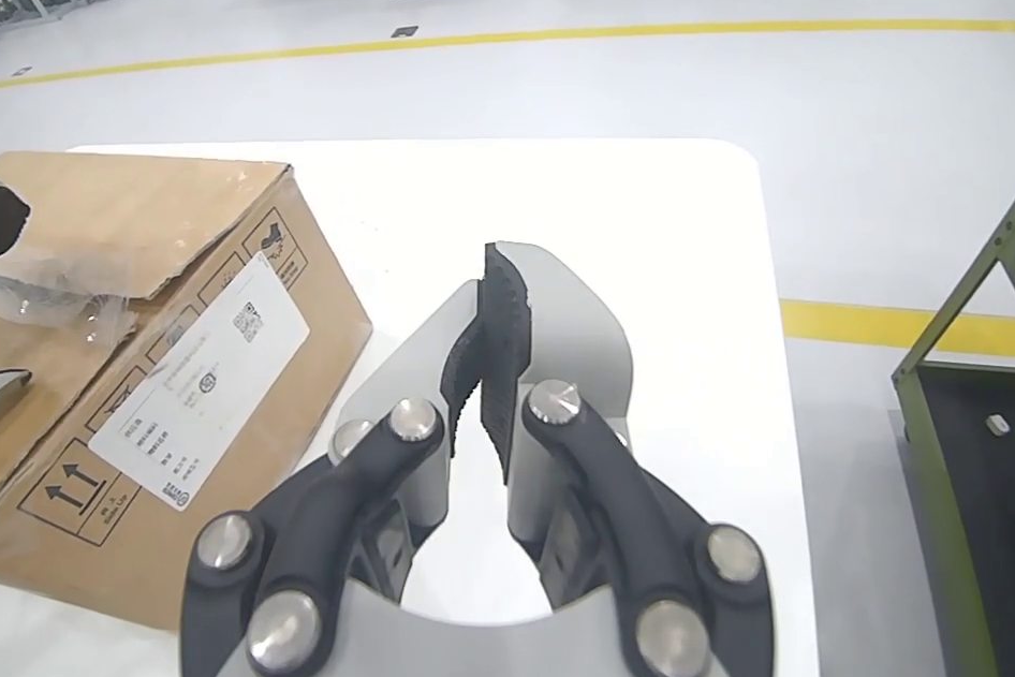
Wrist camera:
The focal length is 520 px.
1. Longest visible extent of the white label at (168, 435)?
126 mm
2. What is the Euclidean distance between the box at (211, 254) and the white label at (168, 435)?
94 mm
